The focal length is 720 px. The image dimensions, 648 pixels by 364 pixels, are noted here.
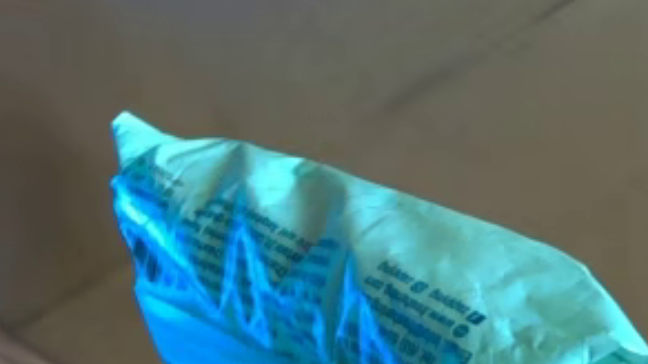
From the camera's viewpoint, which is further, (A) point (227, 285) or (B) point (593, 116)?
(B) point (593, 116)

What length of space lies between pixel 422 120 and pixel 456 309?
16.1 centimetres

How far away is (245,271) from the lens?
0.121 meters

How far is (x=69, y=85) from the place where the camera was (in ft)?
0.831

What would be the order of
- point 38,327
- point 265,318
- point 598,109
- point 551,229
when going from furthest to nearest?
point 38,327, point 551,229, point 598,109, point 265,318

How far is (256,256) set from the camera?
0.118 meters

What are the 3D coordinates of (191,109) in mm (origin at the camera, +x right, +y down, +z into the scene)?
(-42, -23, 253)

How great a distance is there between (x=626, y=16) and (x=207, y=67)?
133 millimetres

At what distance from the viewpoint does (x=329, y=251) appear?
0.352 ft

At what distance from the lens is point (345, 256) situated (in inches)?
4.10

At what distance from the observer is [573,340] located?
0.081 m

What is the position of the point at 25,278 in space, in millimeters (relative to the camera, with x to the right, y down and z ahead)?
(-112, 38, 300)

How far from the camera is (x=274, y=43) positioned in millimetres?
236

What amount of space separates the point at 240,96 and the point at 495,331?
17.6 centimetres

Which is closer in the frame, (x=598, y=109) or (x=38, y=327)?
(x=598, y=109)

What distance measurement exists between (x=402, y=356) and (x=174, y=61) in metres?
0.175

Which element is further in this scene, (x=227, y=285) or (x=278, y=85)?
(x=278, y=85)

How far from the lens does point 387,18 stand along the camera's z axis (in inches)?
8.93

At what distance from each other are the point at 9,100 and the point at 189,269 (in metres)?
0.154

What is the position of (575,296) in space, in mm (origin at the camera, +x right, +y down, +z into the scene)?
(31, 14, 85)

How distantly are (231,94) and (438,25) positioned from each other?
0.233 feet

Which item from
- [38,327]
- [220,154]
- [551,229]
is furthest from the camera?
[38,327]

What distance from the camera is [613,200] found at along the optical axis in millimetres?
250
